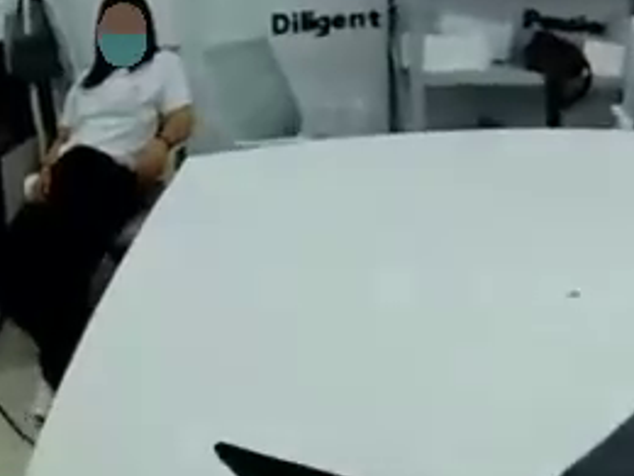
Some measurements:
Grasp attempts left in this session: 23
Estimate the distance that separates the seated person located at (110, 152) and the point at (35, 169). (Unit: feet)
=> 2.4 ft.
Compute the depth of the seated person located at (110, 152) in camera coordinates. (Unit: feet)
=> 5.1 ft.
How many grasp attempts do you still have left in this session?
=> 23 grasp attempts
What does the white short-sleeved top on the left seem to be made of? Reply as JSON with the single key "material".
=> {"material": "fabric"}
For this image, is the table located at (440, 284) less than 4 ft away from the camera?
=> Yes.
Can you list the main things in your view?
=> White table, seated person, wall lettering, dark gripper tips
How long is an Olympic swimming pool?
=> 50 metres
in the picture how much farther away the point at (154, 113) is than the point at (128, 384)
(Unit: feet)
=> 4.0 ft.
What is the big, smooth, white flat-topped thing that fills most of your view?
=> A table
